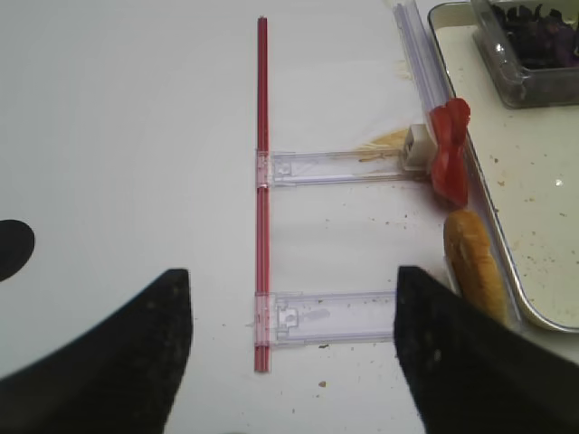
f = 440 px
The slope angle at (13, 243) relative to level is 1 degree.
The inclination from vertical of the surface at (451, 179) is 27 degrees.
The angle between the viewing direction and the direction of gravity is 30 degrees.
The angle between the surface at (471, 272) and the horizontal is 90 degrees.
